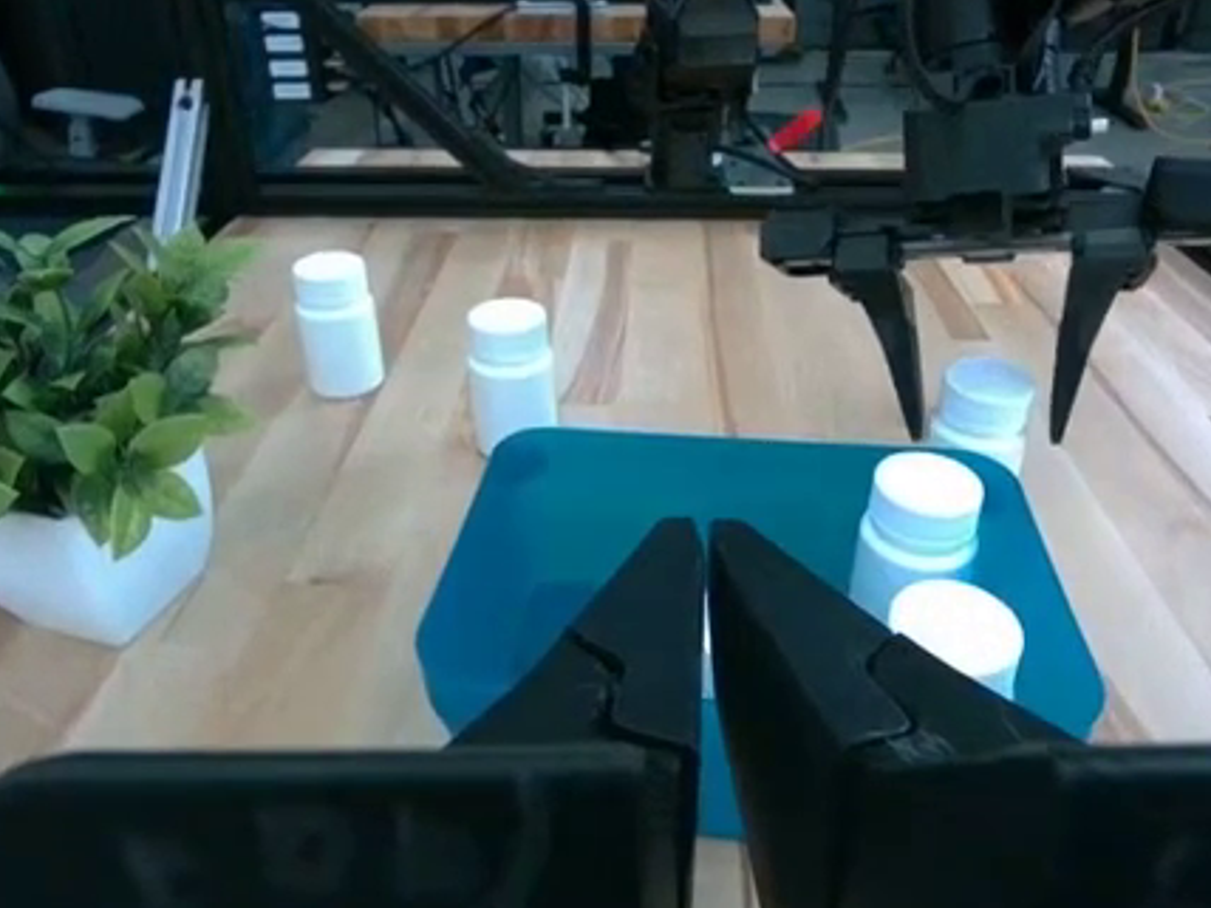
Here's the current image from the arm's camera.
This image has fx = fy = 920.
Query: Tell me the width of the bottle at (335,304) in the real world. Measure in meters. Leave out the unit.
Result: 0.037
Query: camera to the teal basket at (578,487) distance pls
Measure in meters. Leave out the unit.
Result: 0.348
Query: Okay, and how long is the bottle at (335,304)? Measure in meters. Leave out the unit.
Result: 0.076
